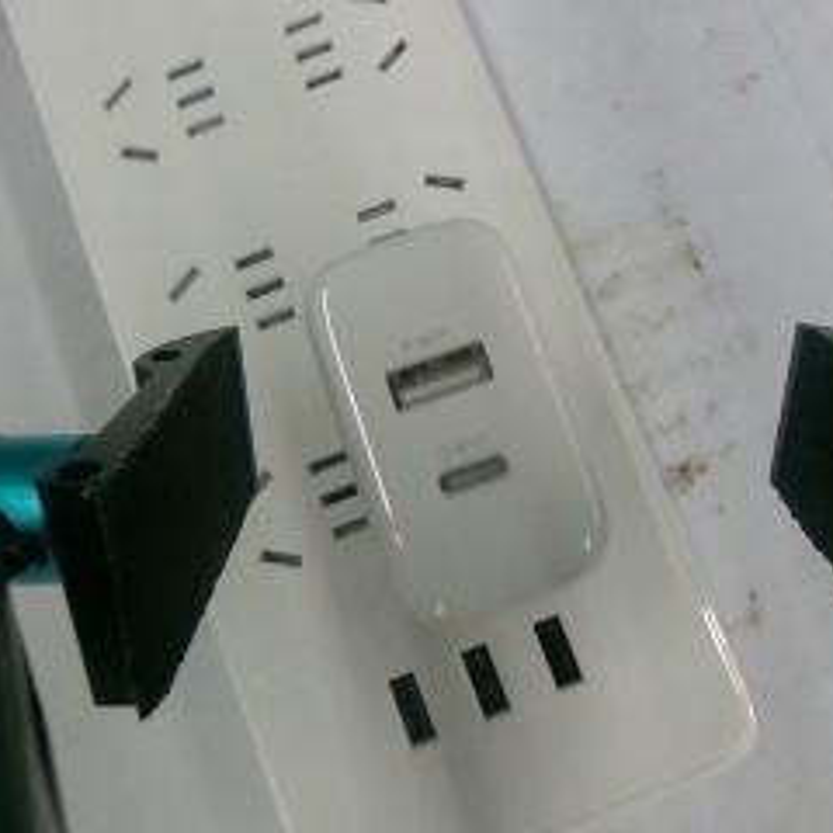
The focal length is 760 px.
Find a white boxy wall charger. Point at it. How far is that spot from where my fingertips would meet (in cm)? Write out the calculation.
Where the fingertips would meet: at (512, 473), depth ~ 11.2 cm
White boxy wall charger: at (466, 459), depth ~ 13.5 cm
Forward = object depth - fingertip depth = 13.5 - 11.2 = 2.3 cm
Right of the fingertips ~ -0.6 cm
Down from the fingertips ~ -0.1 cm
Total distance = sqrt(forward**2 + right**2 + down**2) = sqrt(2.3**2 + (-0.6)**2 + (-0.1)**2) = 2.4 cm
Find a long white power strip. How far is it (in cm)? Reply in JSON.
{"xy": [279, 130], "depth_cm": 14.5}
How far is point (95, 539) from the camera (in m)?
0.071
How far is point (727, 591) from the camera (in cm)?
16.2
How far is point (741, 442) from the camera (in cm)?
16.5
